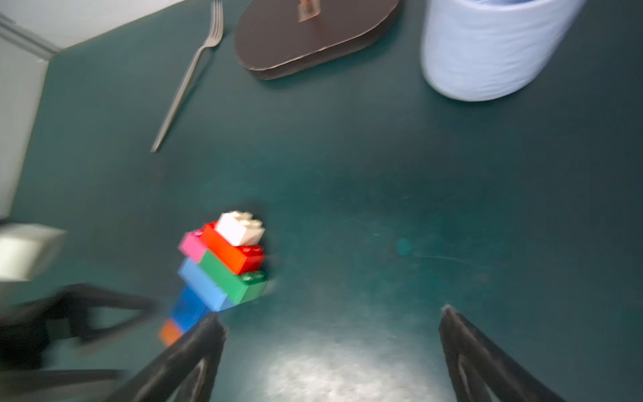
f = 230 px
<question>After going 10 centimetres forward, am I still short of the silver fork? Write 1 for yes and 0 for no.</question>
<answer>1</answer>
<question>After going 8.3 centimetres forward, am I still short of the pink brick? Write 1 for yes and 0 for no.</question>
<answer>1</answer>
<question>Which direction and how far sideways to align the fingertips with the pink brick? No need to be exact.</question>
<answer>Left: 15 centimetres.</answer>
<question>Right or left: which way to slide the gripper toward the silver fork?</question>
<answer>Left.</answer>
